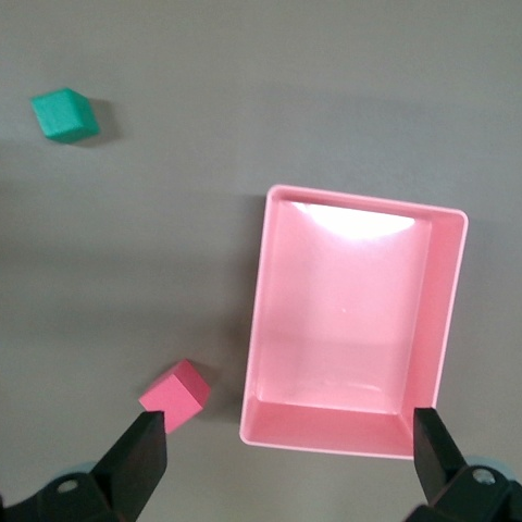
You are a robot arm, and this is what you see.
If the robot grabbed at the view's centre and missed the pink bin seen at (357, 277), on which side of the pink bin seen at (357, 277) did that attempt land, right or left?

Left

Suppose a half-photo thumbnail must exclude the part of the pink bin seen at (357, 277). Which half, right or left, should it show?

Left

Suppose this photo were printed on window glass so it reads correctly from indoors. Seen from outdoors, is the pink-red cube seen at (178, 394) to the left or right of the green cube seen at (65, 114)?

Left

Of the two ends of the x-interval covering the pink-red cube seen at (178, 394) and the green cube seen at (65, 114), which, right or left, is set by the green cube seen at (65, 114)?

Left

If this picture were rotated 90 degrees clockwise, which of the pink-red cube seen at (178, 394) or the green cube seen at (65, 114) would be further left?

The pink-red cube

